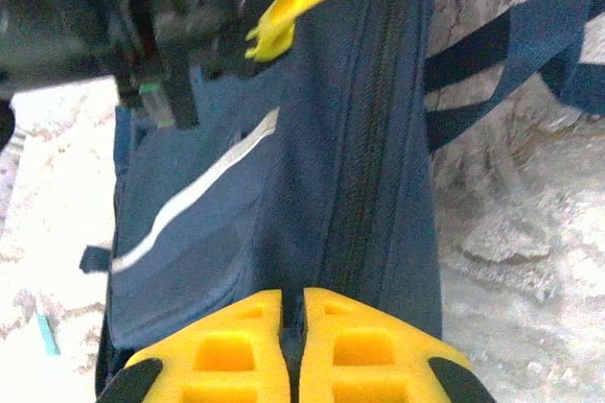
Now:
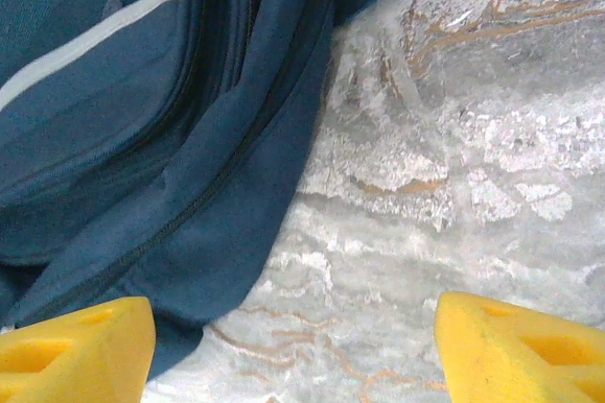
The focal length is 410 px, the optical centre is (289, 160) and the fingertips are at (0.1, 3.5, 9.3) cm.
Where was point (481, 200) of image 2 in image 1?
[581, 277]
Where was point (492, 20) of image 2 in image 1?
[587, 124]
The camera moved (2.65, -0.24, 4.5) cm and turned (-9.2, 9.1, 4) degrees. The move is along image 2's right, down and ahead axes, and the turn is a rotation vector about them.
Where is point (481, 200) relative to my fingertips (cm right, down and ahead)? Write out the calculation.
In image 1: (581, 277)
Lens distortion: small
Without the rotation = (581, 277) rotated by (9.2, -9.1, -4) degrees = (490, 185)
Disparity in y = 185 - 200 = -15 px
Pixels from centre = 185 - 160 = 25 px
Depth = (focal length · move down - pixels from centre · move ahead) / disparity = (410 · (-0.24) - 25 · 4.5) / (-15) = (-98.4 - 112.5) / (-15) = -210.9 / (-15) = 14.1 cm
Right of the camera = (x - centre x) · depth / focal length = (481 - 289) · 14.1 / 410 = 6.6 cm
Down from the camera = (y - centre y) · depth / focal length = (200 - 160) · 14.1 / 410 = 1.4 cm
Offset = (right, down, depth) - fingertips = (6.6, 1.4, 14.1) - (0.1, 3.5, 9.3) = (6.5, -2.1, 4.8) cm
Is that point where the fingertips would close? no
